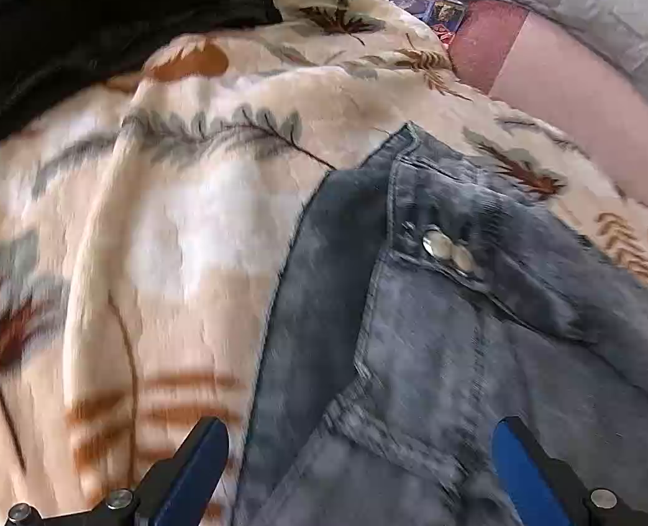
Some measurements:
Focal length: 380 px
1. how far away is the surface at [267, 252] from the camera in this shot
Roughly 189 millimetres.
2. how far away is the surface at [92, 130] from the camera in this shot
Roughly 226 millimetres.
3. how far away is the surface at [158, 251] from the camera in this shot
Roughly 176 millimetres.
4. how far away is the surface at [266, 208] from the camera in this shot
Roughly 208 millimetres.
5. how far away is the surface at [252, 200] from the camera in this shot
Roughly 208 millimetres.
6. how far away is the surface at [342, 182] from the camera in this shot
Roughly 219 millimetres.
